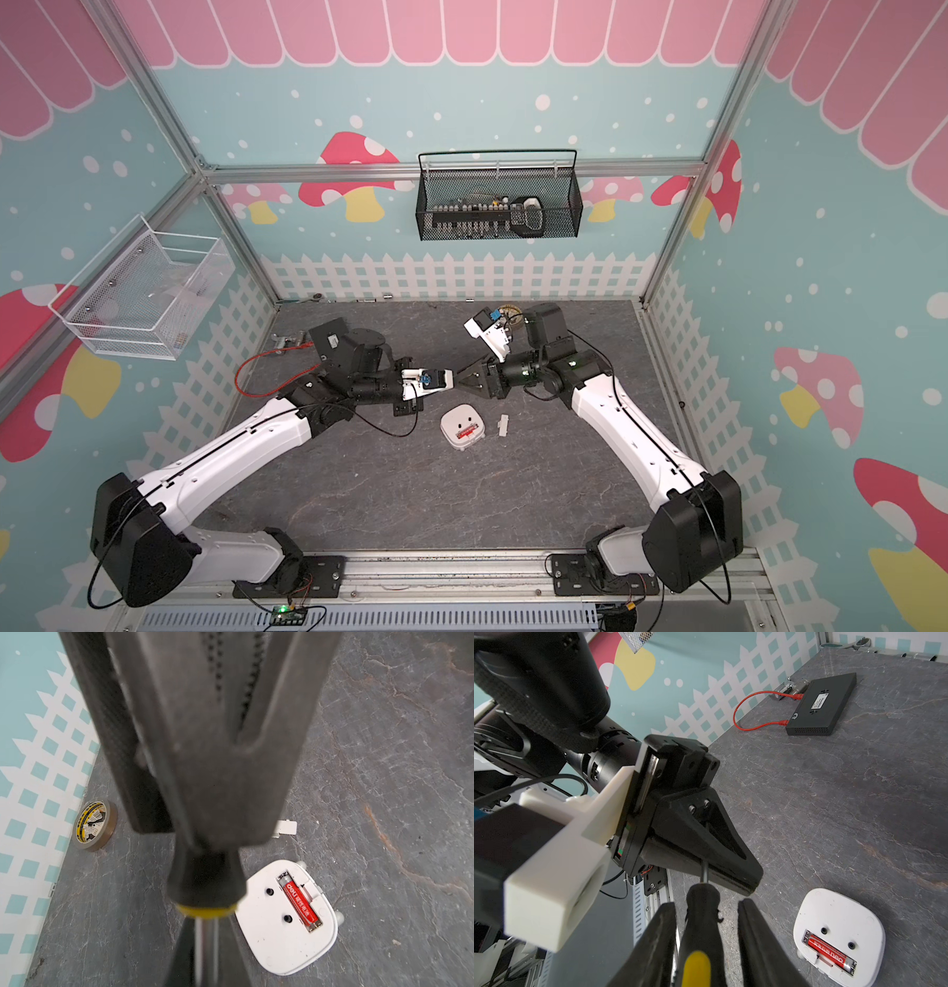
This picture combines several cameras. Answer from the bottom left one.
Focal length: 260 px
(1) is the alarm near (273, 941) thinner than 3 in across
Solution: Nope.
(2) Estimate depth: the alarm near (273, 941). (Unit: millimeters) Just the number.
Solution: 254
